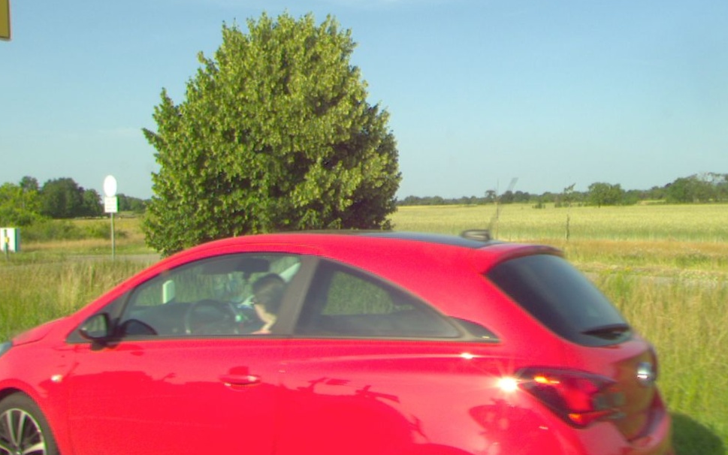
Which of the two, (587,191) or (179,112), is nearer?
(179,112)

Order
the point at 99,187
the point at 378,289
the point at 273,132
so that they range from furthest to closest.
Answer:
1. the point at 99,187
2. the point at 273,132
3. the point at 378,289

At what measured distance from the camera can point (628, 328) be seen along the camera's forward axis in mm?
3215

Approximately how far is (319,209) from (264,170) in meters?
1.74

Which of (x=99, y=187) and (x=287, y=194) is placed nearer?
(x=287, y=194)

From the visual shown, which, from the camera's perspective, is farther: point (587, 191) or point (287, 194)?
point (587, 191)

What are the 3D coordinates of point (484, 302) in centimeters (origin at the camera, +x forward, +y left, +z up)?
(282, -47, -28)

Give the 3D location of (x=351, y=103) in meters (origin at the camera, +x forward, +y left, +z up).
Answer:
(20.03, 0.34, 3.23)

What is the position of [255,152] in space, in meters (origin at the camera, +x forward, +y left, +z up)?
(20.34, 2.97, 1.98)

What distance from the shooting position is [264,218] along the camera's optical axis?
61.5 ft

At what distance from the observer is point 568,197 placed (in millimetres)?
40481

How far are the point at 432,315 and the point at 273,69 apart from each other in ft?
57.1

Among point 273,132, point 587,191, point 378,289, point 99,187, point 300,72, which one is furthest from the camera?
point 587,191

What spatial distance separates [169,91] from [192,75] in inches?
32.3

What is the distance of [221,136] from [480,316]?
16.8 metres

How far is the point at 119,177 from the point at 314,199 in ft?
23.2

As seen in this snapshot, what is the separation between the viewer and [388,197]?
68.1 feet

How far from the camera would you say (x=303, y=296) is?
10.5ft

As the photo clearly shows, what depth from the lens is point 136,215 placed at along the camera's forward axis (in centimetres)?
6927

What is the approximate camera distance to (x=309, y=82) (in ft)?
62.5

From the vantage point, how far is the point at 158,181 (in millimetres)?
18951

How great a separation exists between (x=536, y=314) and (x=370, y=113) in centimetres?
1805

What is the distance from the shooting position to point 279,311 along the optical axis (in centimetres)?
367
